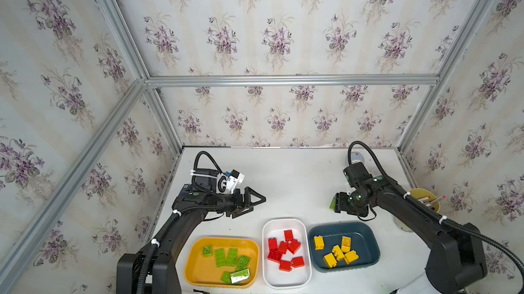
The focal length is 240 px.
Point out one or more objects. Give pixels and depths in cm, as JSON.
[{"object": "long green lego brick", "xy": [220, 253], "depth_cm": 86.6}, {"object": "yellow plastic tray", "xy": [201, 270], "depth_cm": 83.3}, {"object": "white plastic tray", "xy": [286, 241], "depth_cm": 89.9}]
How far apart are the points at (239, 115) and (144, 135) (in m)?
0.424
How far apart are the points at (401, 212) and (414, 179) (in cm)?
73.9
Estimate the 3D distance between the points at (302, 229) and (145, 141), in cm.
74.5
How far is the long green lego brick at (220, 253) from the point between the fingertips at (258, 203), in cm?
24.8
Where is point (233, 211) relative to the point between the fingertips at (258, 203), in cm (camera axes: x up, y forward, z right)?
-1.3, -8.0, -6.7
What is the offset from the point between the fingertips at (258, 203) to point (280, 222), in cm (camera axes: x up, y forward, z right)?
-8.6, 9.7, 7.2
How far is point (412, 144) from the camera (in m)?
1.231
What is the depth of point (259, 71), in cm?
101.6
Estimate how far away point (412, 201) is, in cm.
55.0
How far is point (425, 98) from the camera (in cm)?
106.2
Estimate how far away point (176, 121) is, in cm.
117.0
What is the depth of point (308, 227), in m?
0.892
